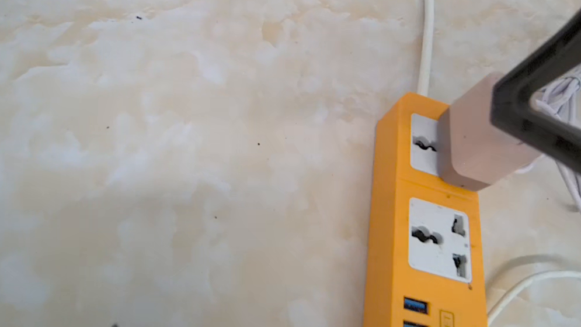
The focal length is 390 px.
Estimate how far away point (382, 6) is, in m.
0.31
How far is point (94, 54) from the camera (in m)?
0.22
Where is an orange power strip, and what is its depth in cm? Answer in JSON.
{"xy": [426, 298], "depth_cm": 17.6}
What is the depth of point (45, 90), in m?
0.21
